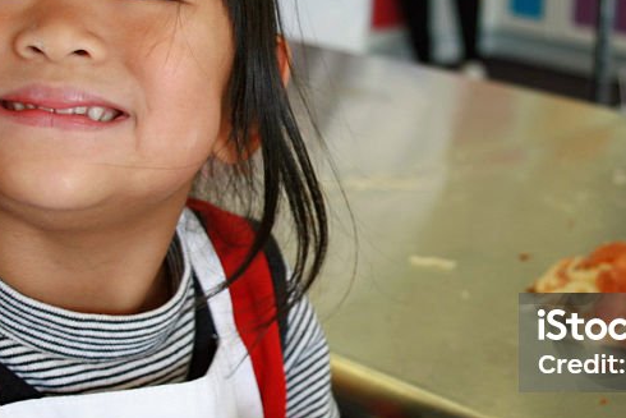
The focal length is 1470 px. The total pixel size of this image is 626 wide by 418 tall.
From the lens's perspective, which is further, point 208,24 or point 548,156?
point 548,156

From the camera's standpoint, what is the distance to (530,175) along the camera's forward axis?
1.40 m

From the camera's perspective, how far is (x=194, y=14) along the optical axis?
33.7 inches

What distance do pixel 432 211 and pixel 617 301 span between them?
294 millimetres

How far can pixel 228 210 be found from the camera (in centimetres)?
112

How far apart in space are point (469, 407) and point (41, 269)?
28cm

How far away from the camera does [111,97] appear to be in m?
0.81

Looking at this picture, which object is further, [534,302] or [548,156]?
[548,156]

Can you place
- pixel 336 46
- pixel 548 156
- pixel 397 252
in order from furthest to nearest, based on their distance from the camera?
pixel 336 46
pixel 548 156
pixel 397 252

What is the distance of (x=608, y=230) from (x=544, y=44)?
14.5 ft

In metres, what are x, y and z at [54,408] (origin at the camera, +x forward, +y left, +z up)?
(0.85, 0.15, -0.11)

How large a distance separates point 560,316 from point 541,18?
4564 mm

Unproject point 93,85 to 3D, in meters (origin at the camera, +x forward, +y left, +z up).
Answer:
(0.81, 0.12, 0.07)

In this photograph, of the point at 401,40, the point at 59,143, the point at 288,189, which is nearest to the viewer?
the point at 59,143

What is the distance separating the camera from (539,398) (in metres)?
0.95

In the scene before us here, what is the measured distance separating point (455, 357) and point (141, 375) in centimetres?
23

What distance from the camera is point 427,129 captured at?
1564 millimetres

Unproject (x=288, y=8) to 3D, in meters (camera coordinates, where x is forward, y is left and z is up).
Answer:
(1.90, 0.03, 0.26)

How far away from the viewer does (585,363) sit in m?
0.99

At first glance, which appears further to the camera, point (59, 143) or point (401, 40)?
point (401, 40)

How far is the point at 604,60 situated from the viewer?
3.70 metres

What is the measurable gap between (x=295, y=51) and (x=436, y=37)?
390 cm

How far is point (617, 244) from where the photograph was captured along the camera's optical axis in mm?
1183
